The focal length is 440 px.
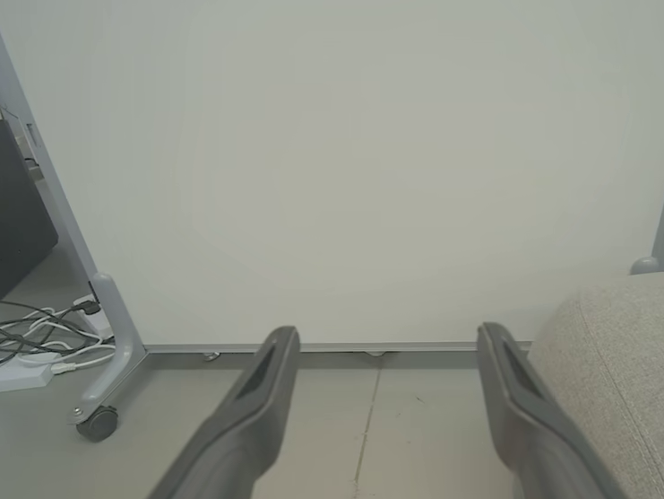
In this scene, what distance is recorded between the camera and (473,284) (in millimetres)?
735

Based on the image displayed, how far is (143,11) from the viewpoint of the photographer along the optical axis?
657 millimetres

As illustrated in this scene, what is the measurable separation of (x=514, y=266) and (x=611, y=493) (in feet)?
2.306

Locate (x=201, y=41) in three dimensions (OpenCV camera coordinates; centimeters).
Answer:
(-17.7, -28.3, 66.0)

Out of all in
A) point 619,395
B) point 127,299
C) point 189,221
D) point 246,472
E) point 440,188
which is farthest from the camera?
point 127,299

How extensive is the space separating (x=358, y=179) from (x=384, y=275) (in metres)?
0.172

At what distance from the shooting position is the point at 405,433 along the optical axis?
70.5 centimetres

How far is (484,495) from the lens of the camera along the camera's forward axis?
575mm

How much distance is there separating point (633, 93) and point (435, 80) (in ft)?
0.883

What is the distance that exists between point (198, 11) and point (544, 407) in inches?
27.56

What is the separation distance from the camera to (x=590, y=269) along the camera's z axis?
686 mm

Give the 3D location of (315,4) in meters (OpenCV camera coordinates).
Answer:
(-0.019, -0.317, 0.614)

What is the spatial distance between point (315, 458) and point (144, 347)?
448 millimetres

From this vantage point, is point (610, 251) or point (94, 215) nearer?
point (610, 251)

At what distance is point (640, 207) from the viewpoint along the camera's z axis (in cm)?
63.3

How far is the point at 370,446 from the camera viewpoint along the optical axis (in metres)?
0.688

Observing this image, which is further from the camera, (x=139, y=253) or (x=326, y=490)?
(x=139, y=253)

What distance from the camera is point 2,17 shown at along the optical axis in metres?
0.696

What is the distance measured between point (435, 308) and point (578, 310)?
1.216 ft

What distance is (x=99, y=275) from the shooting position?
2.820ft

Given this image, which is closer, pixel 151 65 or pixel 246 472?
pixel 246 472

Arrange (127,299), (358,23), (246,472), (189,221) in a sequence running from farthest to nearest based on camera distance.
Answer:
1. (127,299)
2. (189,221)
3. (358,23)
4. (246,472)

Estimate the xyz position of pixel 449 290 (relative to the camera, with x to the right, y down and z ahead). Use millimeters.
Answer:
(204, 71, 748)
